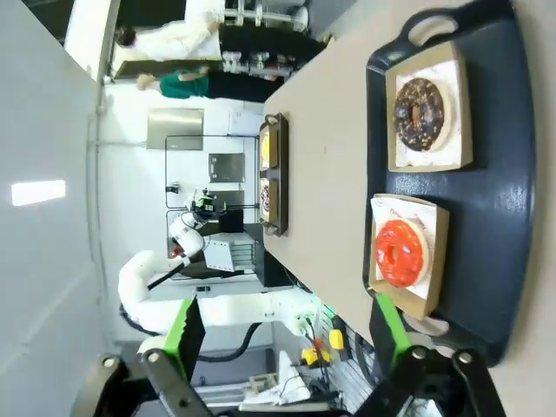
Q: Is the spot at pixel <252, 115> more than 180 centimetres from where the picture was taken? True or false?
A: True
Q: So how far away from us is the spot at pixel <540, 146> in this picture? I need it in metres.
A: It's roughly 0.217 metres from the lens.
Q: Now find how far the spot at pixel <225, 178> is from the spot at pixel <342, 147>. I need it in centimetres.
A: Looks like 384.9 centimetres.
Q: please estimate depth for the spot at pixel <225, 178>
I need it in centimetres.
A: I'd estimate 433.7 centimetres.
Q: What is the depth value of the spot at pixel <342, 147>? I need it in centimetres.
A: Looks like 60.8 centimetres.
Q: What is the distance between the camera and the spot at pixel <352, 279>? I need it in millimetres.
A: 589 millimetres or so.
